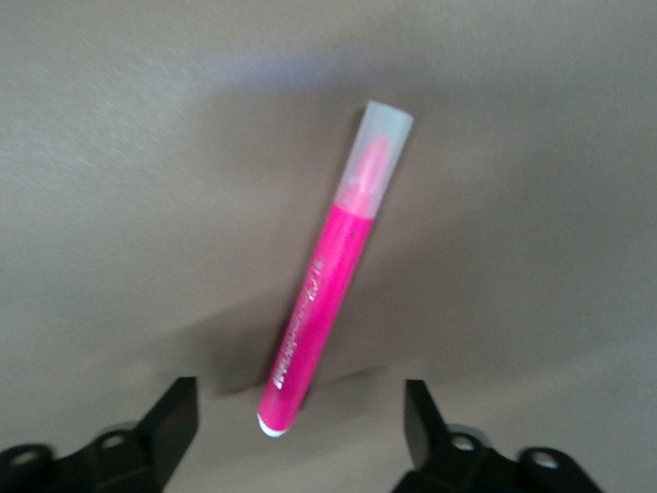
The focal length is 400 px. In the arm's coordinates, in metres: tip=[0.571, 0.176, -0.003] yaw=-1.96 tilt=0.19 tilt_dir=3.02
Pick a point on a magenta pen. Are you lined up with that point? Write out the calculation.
Magenta pen: pixel (384, 128)
Spot straight below the gripper: (304, 392)
Offset right in the picture ~ 0.030 m
Offset up in the picture ~ 0.104 m
Picture right, in the arm's axes = (cos(yaw), sin(yaw)) = (cos(-1.96), sin(-1.96)) = (-0.379, -0.925)
Picture up, in the arm's axes = (-sin(yaw), cos(yaw)) = (0.925, -0.379)
Move = offset right * picture right + offset up * picture up = 0.030 * (-0.379, -0.925) + 0.104 * (0.925, -0.379) = (0.085, -0.067) m
Goal = tip + move = (0.571, 0.176) + (0.085, -0.067) = (0.656, 0.109) m
Length of the move = sqrt(0.085**2 + (-0.067)**2) = 0.108 m
Lined up (within 0.02 m)? 0.108 >= 0.02, so no
